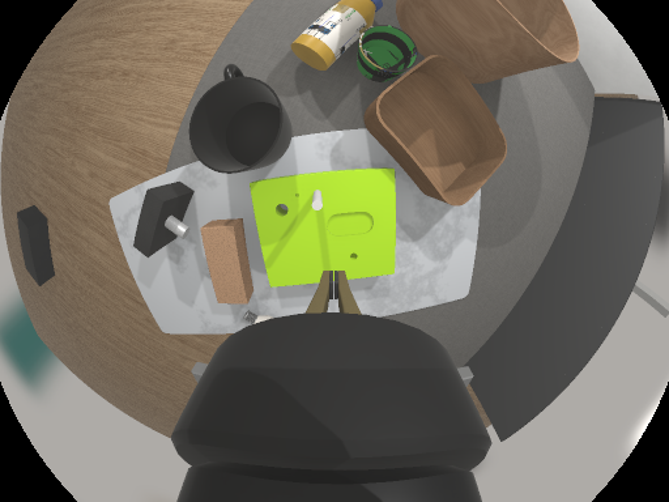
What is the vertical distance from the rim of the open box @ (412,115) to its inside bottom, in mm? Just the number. 56
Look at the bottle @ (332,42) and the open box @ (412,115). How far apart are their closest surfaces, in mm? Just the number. 65
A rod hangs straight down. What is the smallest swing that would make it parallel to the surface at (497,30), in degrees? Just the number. 0
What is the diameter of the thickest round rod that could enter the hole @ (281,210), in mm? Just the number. 14
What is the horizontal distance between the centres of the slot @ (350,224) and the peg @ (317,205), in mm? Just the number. 51
